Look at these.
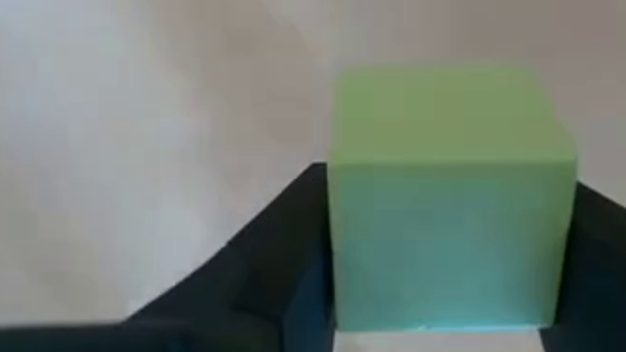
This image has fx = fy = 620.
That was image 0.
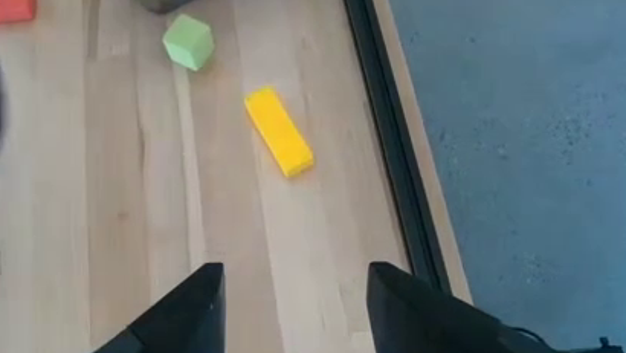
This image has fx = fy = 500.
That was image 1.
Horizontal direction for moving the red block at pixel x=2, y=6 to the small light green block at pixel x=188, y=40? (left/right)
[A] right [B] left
[A]
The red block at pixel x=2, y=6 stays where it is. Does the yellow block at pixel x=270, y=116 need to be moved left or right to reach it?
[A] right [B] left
[B]
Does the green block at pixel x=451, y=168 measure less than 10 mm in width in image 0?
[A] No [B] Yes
[A]
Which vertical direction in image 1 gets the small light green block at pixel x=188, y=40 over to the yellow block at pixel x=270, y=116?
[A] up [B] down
[B]
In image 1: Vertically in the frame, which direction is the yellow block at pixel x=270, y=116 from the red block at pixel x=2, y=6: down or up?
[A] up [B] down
[B]
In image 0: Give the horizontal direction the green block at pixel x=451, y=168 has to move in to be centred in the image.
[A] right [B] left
[B]
